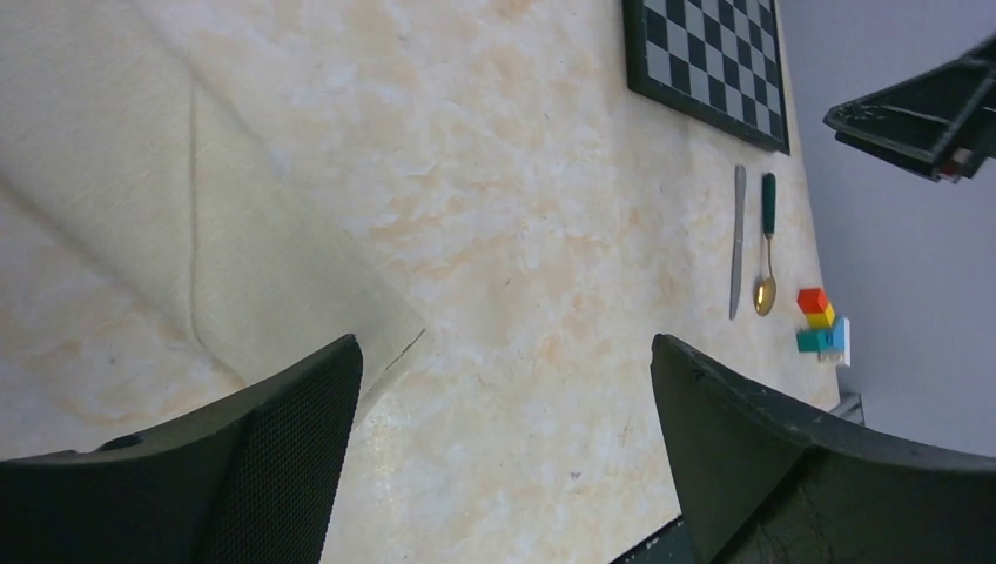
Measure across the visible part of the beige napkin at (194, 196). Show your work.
True size ≈ 8.5 cm
Endpoints: (115, 273), (255, 139)
Apparent size = √((255 − 115)² + (273 − 139)²) = 194 px
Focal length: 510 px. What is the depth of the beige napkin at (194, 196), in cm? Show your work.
Depth = focal length × true size / apparent size = 510 × 8.5 / 194 = 22.3 cm
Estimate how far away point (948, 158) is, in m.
0.35
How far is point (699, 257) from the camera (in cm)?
52.8
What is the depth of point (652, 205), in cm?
48.7
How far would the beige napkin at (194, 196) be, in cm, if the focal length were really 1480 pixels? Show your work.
Depth = focal length × true size / apparent size = 1480 × 8.5 / 194 = 64.8 cm
